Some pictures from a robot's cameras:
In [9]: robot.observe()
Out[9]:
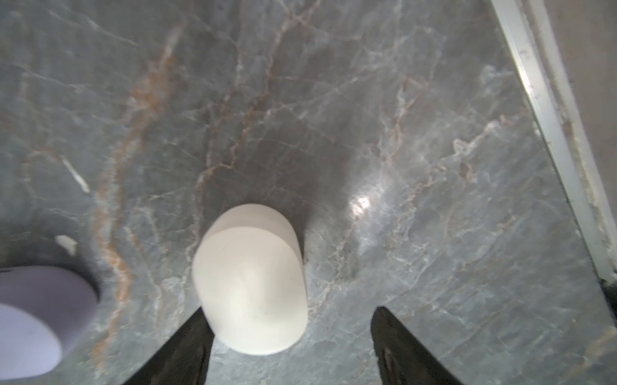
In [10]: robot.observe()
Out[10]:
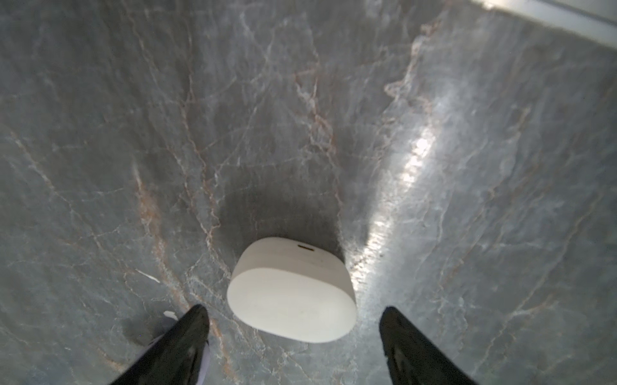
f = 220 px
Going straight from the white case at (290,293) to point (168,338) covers 45 mm.
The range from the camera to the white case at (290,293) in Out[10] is 91 mm.
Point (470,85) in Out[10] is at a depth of 75 mm.
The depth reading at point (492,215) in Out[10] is 95 mm.
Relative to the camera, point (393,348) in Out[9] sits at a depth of 74 mm.
